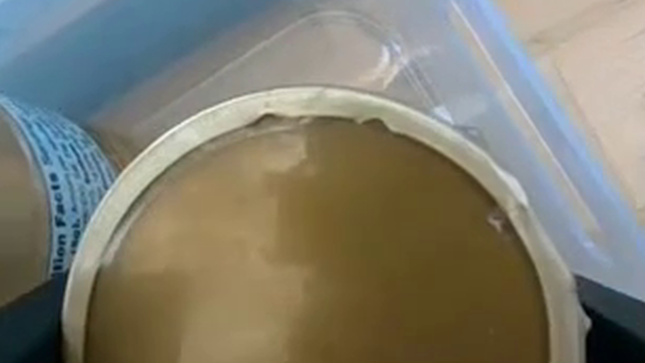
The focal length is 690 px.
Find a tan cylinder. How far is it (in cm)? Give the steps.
Location: (323, 317)
Edge pixels: (64, 317), (582, 317)
Size in the image = 582 − 64 = 518 px
True size ≈ 5.9 cm
Depth = focal length × true size ÷ size in the image = 690 × 5.9 ÷ 518 = 7.9 cm
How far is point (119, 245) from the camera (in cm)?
8.2
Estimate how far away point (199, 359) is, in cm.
7.8
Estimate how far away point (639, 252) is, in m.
0.166
